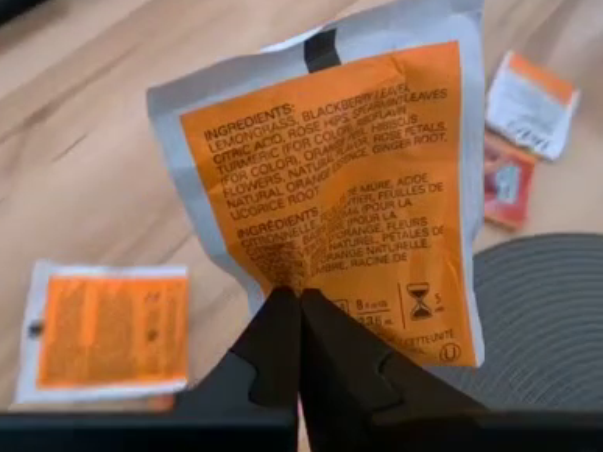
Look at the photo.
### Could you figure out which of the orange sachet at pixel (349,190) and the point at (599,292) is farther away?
point at (599,292)

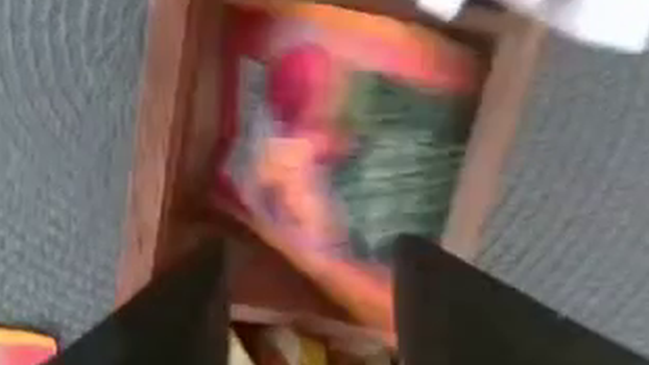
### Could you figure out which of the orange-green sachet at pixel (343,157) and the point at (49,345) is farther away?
point at (49,345)

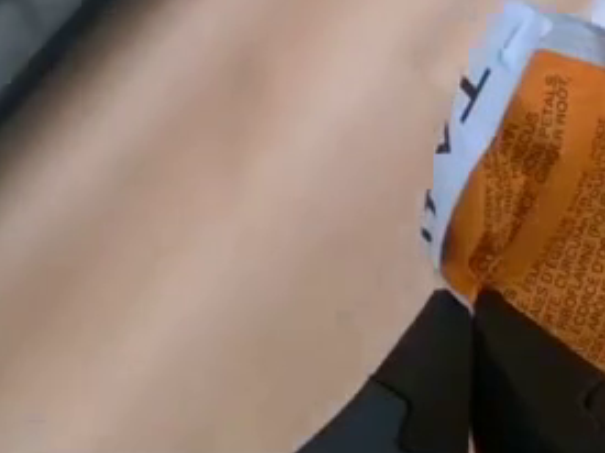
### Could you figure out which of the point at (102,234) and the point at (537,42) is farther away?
point at (102,234)

